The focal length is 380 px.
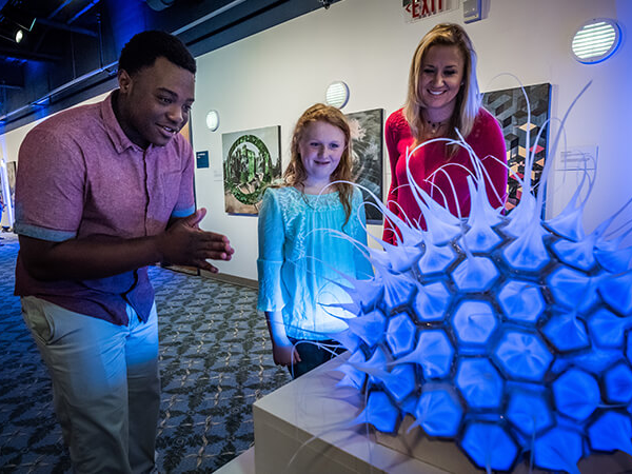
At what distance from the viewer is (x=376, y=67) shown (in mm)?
3821

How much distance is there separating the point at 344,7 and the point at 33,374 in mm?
4294

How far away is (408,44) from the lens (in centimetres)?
354

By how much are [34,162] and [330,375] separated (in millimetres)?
916

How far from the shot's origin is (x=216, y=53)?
5.35m

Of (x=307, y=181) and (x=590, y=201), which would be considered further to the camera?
(x=590, y=201)

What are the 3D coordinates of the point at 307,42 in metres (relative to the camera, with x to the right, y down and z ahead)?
(-0.11, -2.20, 4.34)

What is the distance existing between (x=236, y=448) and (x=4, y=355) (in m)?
2.49

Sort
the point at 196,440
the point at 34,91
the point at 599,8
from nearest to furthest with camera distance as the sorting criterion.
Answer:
the point at 196,440 → the point at 599,8 → the point at 34,91

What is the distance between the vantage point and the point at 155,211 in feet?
4.18

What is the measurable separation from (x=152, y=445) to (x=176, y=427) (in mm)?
671

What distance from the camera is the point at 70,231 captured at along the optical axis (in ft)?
3.28

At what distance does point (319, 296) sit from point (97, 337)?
2.29 ft

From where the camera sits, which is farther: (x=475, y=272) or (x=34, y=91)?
(x=34, y=91)

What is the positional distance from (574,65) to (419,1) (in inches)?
53.4

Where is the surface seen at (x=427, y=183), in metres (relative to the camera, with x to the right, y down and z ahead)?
(0.34, -0.16, 1.21)

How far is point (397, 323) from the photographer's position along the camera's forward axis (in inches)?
20.9

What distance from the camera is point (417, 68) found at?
132cm

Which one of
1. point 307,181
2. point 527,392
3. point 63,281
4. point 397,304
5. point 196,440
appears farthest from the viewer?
point 196,440

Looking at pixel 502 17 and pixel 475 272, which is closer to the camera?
pixel 475 272

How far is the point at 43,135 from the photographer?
38.6 inches

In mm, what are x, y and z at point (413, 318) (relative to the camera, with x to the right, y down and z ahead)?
(128, 108, 520)

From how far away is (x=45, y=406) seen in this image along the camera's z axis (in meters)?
2.35
